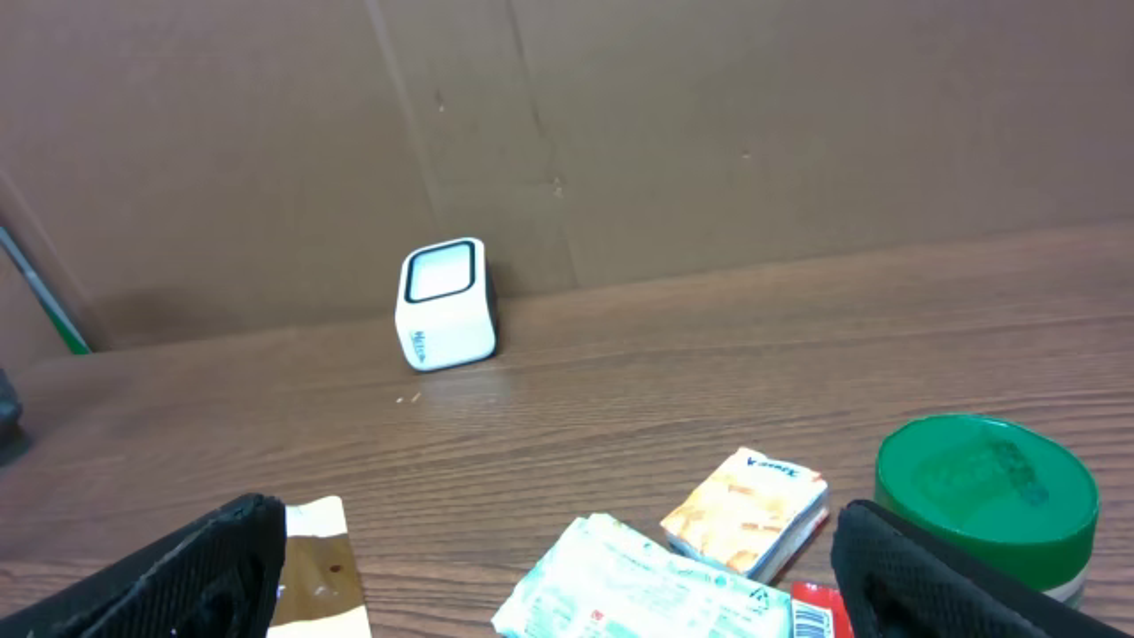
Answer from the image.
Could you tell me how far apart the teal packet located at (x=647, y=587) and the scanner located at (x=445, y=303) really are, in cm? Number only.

34.4

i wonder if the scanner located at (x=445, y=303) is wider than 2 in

Yep

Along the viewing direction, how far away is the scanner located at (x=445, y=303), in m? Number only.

0.540

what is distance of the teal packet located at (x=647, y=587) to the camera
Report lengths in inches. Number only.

10.3

